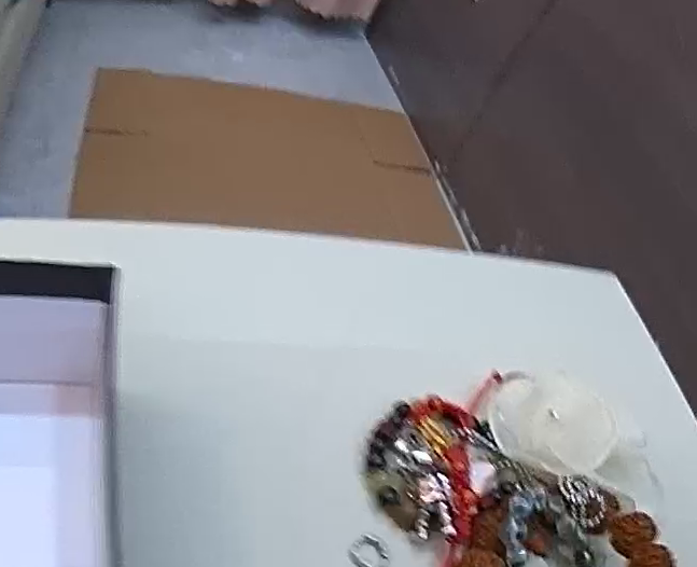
Please tell me the depth of the spot at (434, 171) as seen from the camera. (Unit: metres) Just the number.
1.34
Please tell me the depth of the spot at (456, 525) as seen from the camera. (Unit: metres) Just the number.
0.22
Would you say the spot at (157, 37) sits under 0.93 m away from the camera? Reply YES or NO.
NO
Can you tell me which is farther away, the spot at (427, 556) or the spot at (218, 32)?
spot at (218, 32)
Estimate depth: the spot at (249, 54). (Unit: metres) Just the number.
1.48
What distance separates the spot at (360, 86) from the spot at (456, 525)? (Unit: metres) Just the number.
1.41
For this image, determine the depth of the spot at (360, 86). (Unit: metres) Just the number.
1.53
